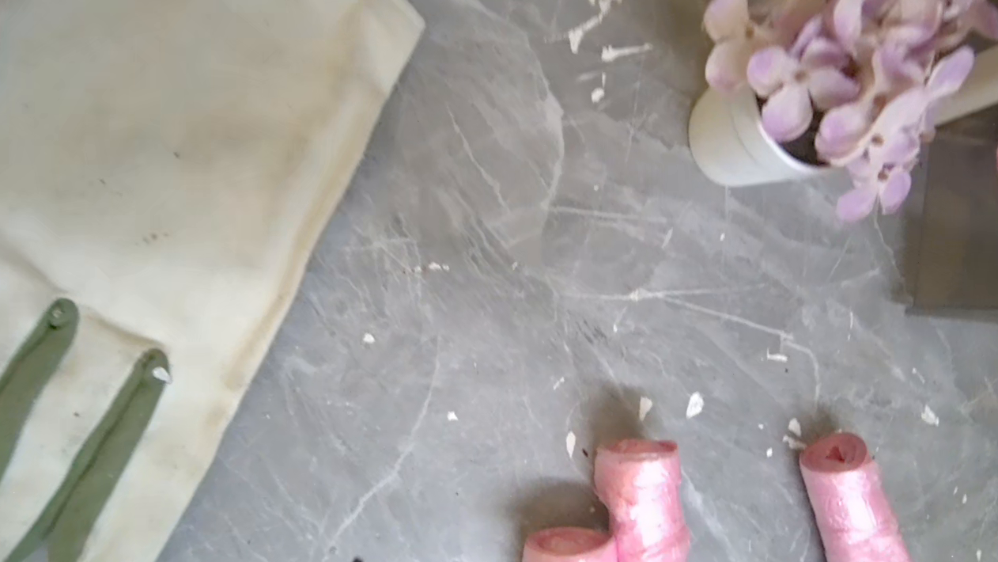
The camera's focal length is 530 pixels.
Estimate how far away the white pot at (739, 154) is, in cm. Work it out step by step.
Real span ≈ 5.3 cm
Edge pixels: (697, 101), (776, 181)
Span in pixels = √((776 - 697)² + (181 - 101)²) = 112 px
Depth = focal length · real span / span in pixels = 530 · 5.3 / 112 = 25.1 cm
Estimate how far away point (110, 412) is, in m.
0.197
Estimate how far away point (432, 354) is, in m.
0.242
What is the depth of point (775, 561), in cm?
29.5
